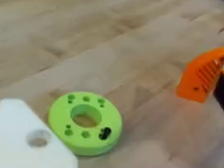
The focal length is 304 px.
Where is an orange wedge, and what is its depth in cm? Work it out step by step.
Position in the image: (202, 74)
Edges: (190, 100), (211, 49)
Apparent size = sqrt((211 - 190)**2 + (100 - 49)**2) = 55 px
True size ~ 8.1 cm
Distance = focal length * true size / apparent size = 304 * 8.1 / 55 = 44.8 cm
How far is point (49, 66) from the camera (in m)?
0.463
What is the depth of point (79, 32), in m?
0.554
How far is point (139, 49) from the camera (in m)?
0.536
